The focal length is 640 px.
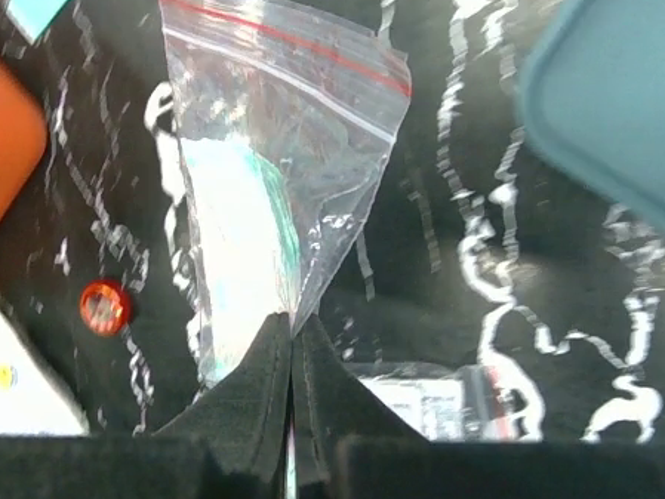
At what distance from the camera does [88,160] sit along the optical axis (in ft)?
0.978

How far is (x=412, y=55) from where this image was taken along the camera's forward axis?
9.35 inches

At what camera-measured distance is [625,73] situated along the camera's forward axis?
8.43 inches

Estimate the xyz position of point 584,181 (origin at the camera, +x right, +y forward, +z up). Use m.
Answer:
(0.088, 0.228, 0.024)

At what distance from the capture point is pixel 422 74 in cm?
23.8

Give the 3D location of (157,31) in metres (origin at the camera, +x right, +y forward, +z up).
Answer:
(-0.075, 0.270, 0.093)

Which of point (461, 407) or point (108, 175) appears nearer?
point (461, 407)

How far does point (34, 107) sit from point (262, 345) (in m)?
0.233

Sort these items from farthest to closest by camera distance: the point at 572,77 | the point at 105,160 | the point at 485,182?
the point at 105,160 → the point at 485,182 → the point at 572,77

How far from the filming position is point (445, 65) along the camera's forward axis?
9.23 inches

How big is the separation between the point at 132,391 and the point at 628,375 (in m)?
0.228

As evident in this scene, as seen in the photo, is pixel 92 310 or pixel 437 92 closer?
pixel 437 92

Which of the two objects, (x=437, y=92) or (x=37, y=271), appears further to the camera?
(x=37, y=271)

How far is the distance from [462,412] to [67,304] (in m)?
0.202

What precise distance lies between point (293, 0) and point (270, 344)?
171mm

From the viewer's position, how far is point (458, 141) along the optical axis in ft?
0.786

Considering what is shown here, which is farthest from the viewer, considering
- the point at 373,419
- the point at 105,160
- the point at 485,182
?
the point at 105,160

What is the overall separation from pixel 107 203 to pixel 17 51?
8.5 cm

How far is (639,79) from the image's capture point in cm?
21.3

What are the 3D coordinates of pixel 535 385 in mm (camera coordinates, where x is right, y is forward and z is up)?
(78, 252, -53)

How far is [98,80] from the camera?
0.286 m

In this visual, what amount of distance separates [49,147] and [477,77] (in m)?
0.203

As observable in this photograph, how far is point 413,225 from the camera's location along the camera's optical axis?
0.253 m
